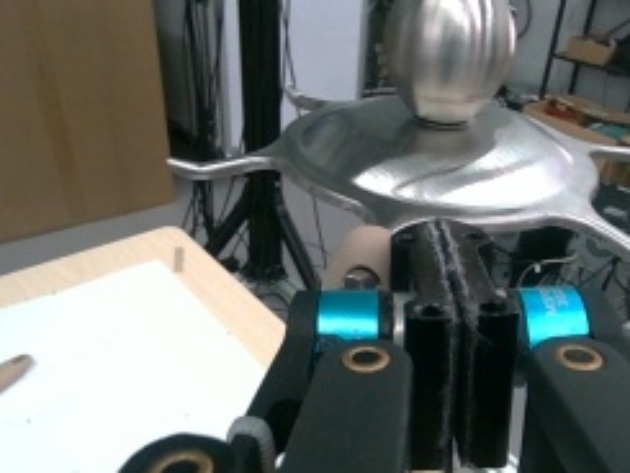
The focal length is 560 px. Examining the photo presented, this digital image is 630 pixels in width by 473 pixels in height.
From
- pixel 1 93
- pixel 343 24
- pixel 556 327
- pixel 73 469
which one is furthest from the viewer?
pixel 343 24

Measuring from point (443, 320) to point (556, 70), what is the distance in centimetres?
327.6

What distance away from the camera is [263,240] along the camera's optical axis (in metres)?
1.673

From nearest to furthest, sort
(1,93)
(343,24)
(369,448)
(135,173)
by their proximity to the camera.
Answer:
1. (369,448)
2. (1,93)
3. (135,173)
4. (343,24)

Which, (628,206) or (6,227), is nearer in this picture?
(628,206)

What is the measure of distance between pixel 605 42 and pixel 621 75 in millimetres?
195

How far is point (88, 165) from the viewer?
199.4 cm

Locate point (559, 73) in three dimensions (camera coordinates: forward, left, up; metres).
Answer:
(2.940, -1.338, 0.897)

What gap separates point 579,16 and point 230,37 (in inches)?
79.61

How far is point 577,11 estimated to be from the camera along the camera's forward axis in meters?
2.781

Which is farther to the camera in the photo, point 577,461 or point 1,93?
point 1,93

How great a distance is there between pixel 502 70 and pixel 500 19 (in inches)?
0.47

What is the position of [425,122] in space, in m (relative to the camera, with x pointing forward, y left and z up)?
(0.143, -0.029, 0.030)

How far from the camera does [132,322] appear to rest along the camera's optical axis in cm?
67.9

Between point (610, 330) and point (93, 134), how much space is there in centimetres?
206.1

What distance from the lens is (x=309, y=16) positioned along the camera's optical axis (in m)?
2.232

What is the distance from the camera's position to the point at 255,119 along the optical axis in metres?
1.515

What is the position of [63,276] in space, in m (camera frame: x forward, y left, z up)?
(0.766, 0.324, -0.052)

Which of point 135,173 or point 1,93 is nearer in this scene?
point 1,93

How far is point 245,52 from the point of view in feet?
4.732

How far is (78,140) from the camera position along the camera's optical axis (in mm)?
1941

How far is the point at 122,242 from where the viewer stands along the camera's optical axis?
0.843 m

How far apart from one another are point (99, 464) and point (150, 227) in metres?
1.633
